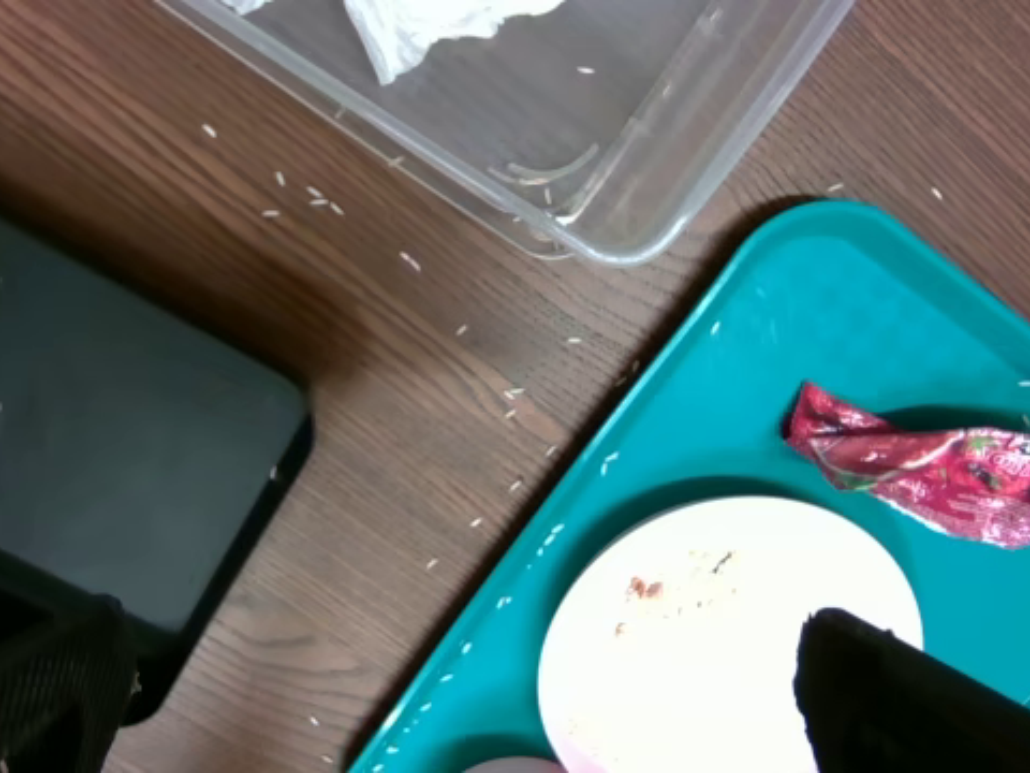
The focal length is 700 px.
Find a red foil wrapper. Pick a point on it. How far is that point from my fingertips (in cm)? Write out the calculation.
Where the fingertips would meet: at (461, 634), depth: about 9.5 cm
Red foil wrapper: at (996, 486), depth: about 30.2 cm
Ahead = object depth - fingertip depth = 30.2 - 9.5 = 20.7 cm
Right of the fingertips: about 23.2 cm
Down from the fingertips: about 0.9 cm
Distance = sqrt(ahead^2 + right^2 + down^2) = sqrt(20.7^2 + 23.2^2 + 0.9^2) = 31.1 cm
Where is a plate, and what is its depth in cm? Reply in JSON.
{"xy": [687, 608], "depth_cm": 33.9}
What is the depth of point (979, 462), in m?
0.30
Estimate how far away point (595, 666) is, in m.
0.35
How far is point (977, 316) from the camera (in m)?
0.31
